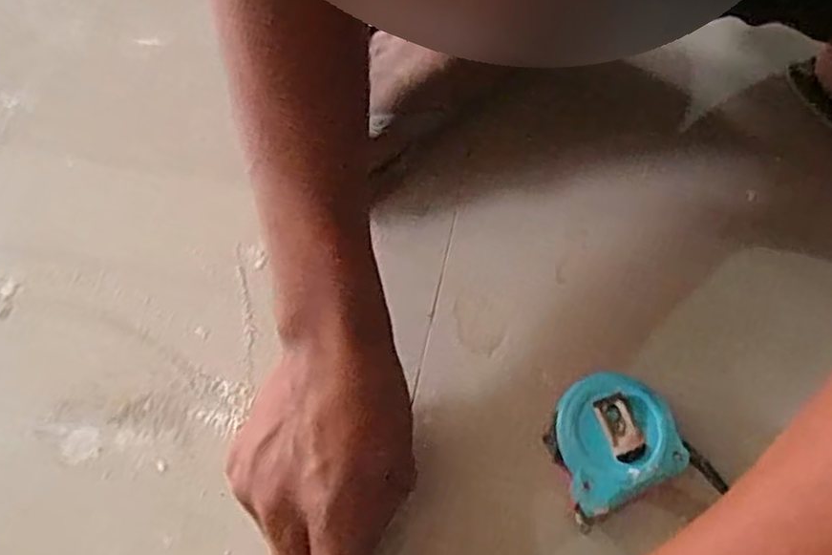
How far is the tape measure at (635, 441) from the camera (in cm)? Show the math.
Endpoints: (543, 438), (728, 489)
True size: about 10.4 cm
Apparent size = sqrt((728 - 543)^2 + (489 - 438)^2) = 192 px
Focal length: about 700 px
Depth = focal length * true size / apparent size = 700 * 10.4 / 192 = 37.9 cm
